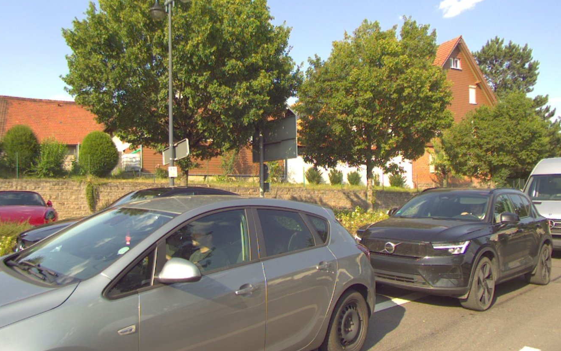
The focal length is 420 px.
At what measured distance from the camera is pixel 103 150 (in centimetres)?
2152

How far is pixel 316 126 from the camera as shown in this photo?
18367 mm

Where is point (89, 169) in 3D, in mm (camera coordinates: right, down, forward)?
(-10178, -331, 21550)

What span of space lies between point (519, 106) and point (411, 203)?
2060 centimetres

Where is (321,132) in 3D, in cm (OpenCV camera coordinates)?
(177, -185, 1936)

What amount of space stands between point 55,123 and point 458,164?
3330 centimetres

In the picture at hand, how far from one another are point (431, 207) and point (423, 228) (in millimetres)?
2423

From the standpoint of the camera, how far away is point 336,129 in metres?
17.3

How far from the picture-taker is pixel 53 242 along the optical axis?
10.7 feet

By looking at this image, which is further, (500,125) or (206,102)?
(500,125)

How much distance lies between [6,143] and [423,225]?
67.8 ft

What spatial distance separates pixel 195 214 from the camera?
115 inches

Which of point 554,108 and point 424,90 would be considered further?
point 554,108

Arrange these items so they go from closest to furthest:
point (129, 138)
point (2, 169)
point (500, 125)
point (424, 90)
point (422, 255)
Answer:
point (422, 255), point (129, 138), point (424, 90), point (2, 169), point (500, 125)

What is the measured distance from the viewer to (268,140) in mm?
15438

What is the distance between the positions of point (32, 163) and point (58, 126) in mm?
18828

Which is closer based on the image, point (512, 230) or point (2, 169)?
point (512, 230)

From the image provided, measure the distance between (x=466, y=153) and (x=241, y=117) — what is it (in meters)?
17.8

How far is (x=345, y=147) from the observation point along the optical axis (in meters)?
18.5

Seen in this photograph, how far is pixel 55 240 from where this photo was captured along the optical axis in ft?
10.6

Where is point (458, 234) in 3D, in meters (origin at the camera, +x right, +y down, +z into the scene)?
(2.28, 0.74, 5.78)

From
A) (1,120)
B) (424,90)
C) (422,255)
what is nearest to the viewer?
(422,255)

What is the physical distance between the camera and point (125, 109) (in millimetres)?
13870
